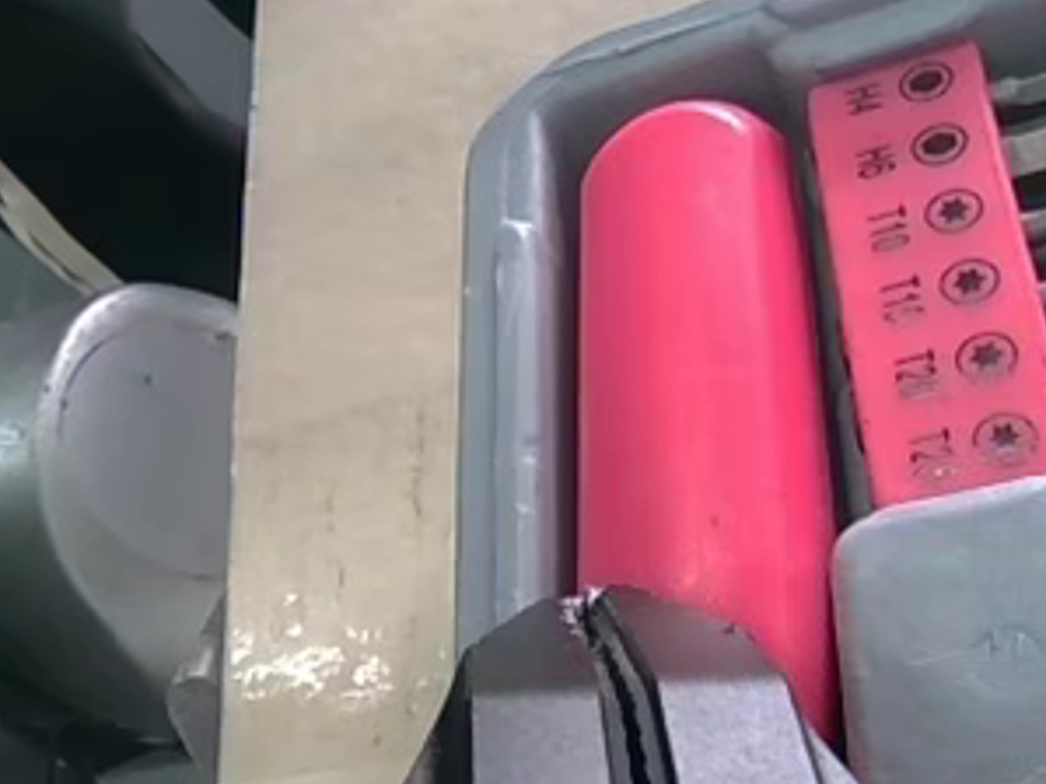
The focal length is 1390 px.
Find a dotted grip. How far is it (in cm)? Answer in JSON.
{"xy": [946, 330], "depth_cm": 11.4}
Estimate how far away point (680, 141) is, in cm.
13.0
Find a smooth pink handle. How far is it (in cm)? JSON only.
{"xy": [704, 484], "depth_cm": 11.3}
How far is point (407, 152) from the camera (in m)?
0.176
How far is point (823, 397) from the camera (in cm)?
12.1
